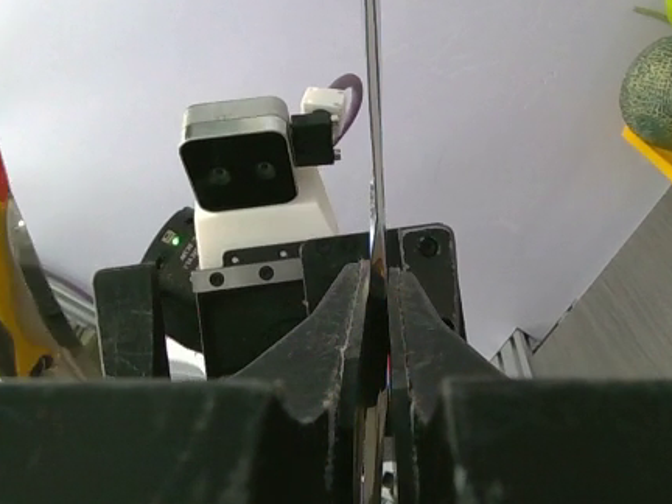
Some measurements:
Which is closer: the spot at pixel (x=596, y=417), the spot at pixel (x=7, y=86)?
The spot at pixel (x=596, y=417).
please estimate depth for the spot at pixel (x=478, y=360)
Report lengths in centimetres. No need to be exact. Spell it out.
Nine centimetres.
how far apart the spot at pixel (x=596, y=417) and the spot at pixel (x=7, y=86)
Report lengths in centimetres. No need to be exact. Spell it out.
Ninety-one centimetres.
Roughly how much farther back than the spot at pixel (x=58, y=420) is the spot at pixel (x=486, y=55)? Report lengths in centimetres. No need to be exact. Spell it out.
Sixty-six centimetres.
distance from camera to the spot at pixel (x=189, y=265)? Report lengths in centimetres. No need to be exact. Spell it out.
Thirty centimetres.
